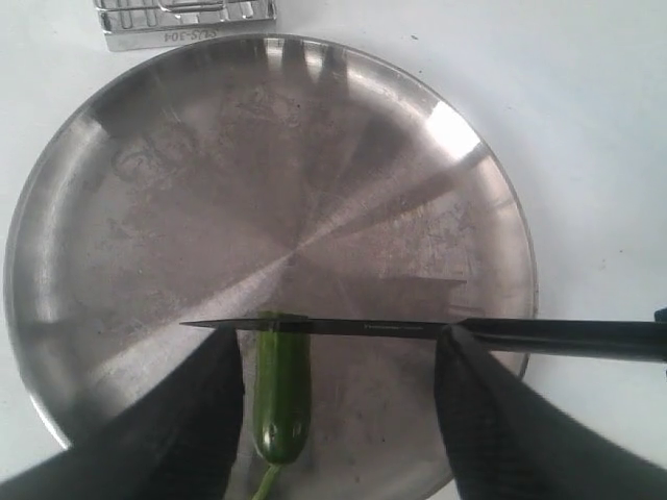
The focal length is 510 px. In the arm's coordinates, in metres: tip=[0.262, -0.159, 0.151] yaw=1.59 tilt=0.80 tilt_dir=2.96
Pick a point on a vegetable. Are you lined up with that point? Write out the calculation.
Vegetable: at (282, 400)
Going straight down, the gripper lands at: (282, 407)
Gap right in the picture ≈ 0.000 m
Gap up in the picture ≈ 0.003 m
Picture right, in the arm's axes = (cos(yaw), sin(yaw)) = (cos(1.59), sin(1.59)) = (-0.019, 1.000)
Picture up, in the arm's axes = (-sin(yaw), cos(yaw)) = (-1.000, -0.019)
Move = gap right * picture right + gap up * picture up = 0.000 * (-0.019, 1.000) + 0.003 * (-1.000, -0.019) = (-0.003, 0.000) m
Goal = tip + move = (0.262, -0.159) + (-0.003, 0.000) = (0.259, -0.159) m
Length of the move = sqrt((-0.003)^2 + 0.000^2) = 0.003 m
Lined up (within 0.02 m)? 0.003 < 0.02, so yes
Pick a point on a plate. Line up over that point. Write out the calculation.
Plate: at (126, 146)
Going straight down, the gripper lands at: (282, 407)
Gap right in the picture ≈ -0.087 m
Gap up in the picture ≈ 0.135 m
Picture right, in the arm's axes = (cos(yaw), sin(yaw)) = (cos(1.59), sin(1.59)) = (-0.019, 1.000)
Picture up, in the arm's axes = (-sin(yaw), cos(yaw)) = (-1.000, -0.019)
Move = gap right * picture right + gap up * picture up = -0.087 * (-0.019, 1.000) + 0.135 * (-1.000, -0.019) = (-0.133, -0.090) m
Goal = tip + move = (0.262, -0.159) + (-0.133, -0.090) = (0.129, -0.249) m
Length of the move = sqrt((-0.133)^2 + (-0.090)^2) = 0.161 m
Already lined up (within 0.02 m)? 0.161 >= 0.02, so no
